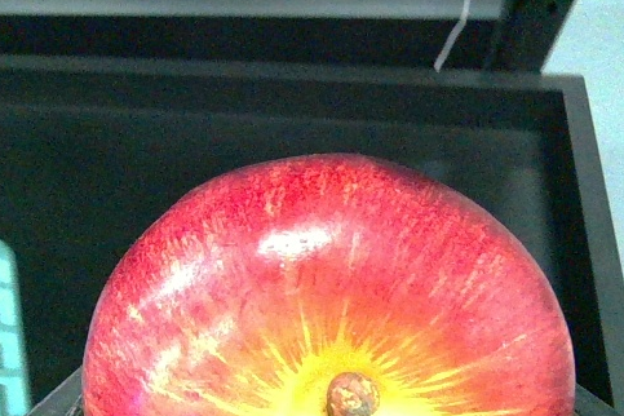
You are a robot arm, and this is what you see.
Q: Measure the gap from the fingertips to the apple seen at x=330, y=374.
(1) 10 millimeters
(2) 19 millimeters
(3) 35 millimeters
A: (3)
